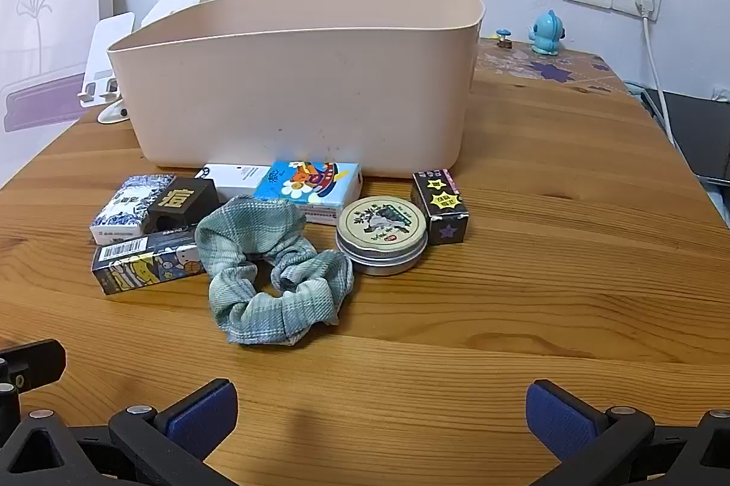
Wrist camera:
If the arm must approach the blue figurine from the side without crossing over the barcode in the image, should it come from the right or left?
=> Right.
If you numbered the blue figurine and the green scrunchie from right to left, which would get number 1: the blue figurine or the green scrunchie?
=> The blue figurine.
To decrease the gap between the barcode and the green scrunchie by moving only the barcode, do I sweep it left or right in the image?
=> Right.
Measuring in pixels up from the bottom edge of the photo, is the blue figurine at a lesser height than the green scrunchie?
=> No.
